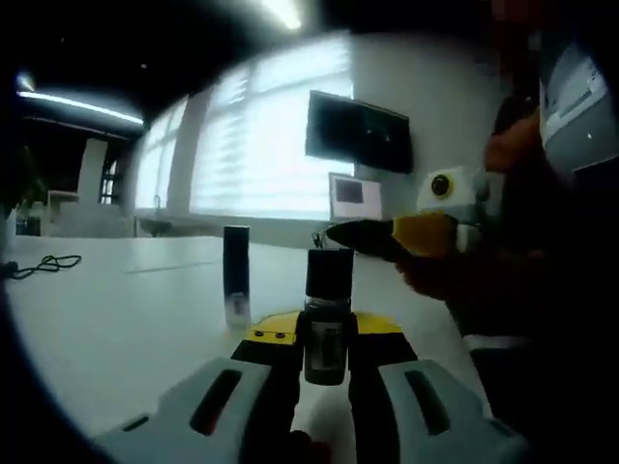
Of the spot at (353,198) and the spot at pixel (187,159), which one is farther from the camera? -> the spot at pixel (187,159)
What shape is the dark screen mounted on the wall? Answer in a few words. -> A wide rectangle
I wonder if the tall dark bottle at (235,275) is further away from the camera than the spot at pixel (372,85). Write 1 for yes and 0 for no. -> 0
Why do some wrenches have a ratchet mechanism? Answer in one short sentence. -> A ratchet lets you keep turning a fastener without lifting the wrench off and repositioning it.
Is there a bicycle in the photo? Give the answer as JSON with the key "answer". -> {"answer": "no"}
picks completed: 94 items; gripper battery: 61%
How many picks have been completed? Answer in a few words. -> 94 items
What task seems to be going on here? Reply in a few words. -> Gripping a small bottle
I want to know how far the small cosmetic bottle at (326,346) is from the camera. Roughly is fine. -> 9 centimetres
